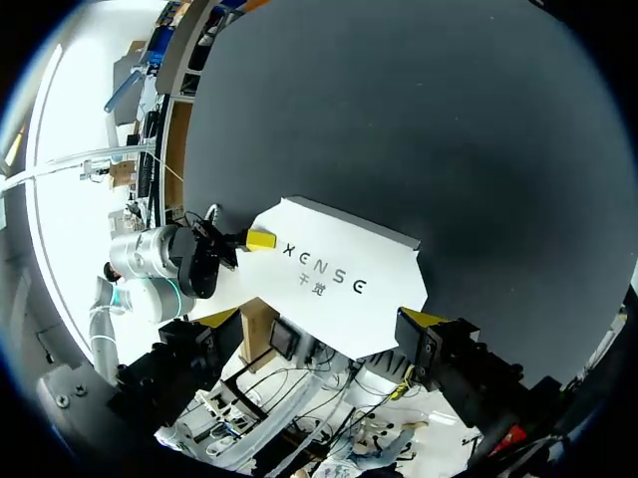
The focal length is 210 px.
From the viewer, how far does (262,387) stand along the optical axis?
2.460 metres

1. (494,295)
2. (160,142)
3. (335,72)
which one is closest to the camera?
(494,295)

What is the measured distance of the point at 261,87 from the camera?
32.7 centimetres

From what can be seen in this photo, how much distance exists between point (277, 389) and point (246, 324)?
71.53 inches

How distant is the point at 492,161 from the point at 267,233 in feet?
1.015

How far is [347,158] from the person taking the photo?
0.892 ft

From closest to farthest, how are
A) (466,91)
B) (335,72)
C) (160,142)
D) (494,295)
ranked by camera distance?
(466,91) → (494,295) → (335,72) → (160,142)

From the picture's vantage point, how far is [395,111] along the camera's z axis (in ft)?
0.720

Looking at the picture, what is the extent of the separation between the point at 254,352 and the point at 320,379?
61.9 cm

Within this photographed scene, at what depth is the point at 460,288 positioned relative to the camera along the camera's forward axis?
221mm

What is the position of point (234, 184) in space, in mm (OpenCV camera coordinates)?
(-187, -119, 416)

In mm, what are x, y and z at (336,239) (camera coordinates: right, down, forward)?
(17, 0, 247)

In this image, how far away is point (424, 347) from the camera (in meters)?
0.072

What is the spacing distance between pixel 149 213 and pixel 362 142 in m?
1.446

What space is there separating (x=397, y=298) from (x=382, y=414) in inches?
75.78

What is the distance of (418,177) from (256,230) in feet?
0.773

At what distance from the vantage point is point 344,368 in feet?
3.508

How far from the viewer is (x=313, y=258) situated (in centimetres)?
25.3

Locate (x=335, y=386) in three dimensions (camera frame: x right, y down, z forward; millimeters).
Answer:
(83, 890, 1041)

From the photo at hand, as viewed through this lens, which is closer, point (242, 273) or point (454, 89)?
point (454, 89)

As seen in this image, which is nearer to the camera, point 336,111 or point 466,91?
point 466,91

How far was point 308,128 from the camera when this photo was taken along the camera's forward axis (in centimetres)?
29.4

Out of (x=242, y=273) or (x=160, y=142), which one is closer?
(x=242, y=273)
